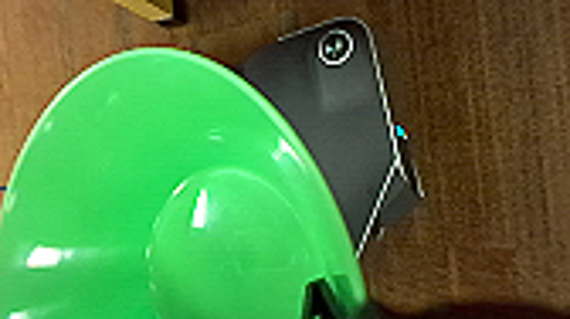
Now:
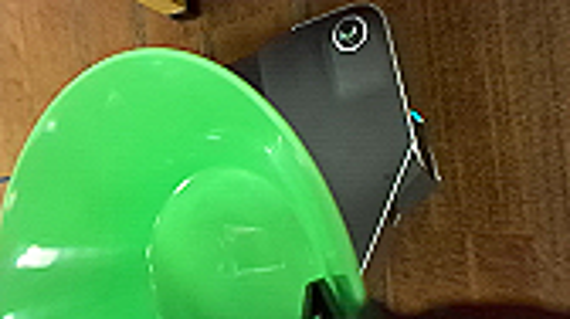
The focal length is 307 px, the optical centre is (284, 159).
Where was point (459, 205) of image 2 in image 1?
[442, 219]
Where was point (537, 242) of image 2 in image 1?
[517, 256]
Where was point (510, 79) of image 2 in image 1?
[491, 96]
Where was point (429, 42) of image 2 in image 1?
[413, 57]
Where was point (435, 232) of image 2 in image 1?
[419, 245]
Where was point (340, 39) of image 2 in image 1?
[327, 52]
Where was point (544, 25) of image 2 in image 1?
[523, 44]
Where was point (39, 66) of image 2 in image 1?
[19, 68]
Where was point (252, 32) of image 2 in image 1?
[240, 41]
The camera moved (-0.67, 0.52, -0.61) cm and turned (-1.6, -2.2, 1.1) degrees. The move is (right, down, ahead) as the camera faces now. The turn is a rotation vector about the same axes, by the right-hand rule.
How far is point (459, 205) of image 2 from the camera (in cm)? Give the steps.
Match in image 1: (442, 219)
Lens distortion: small
Without the rotation = (442, 219) rotated by (1.6, 2.2, -1.1) degrees = (457, 208)
Shift in y = 208 - 205 = 3 px, too small to triangulate
Depth ≈ 67.3 cm
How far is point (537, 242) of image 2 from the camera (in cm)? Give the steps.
Match in image 1: (517, 256)
Lens distortion: small
Without the rotation = (517, 256) rotated by (1.6, 2.2, -1.1) degrees = (536, 245)
Shift in y = 245 - 242 = 3 px, too small to triangulate
Depth ≈ 61.9 cm
